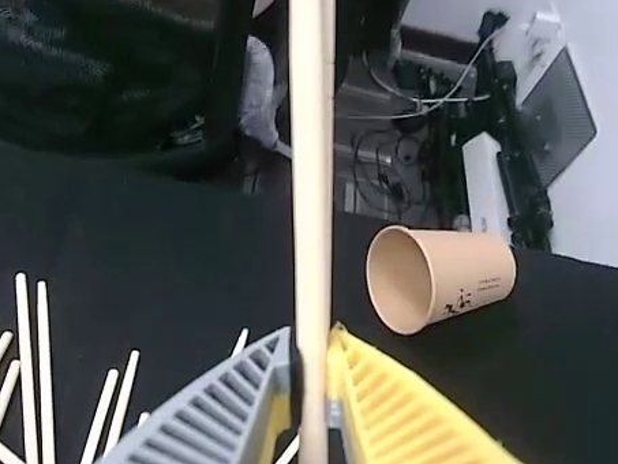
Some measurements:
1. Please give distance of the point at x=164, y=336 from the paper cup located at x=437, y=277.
0.175 metres
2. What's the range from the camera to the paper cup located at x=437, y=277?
0.386 metres
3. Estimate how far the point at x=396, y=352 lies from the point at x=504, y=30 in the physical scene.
1.298 metres
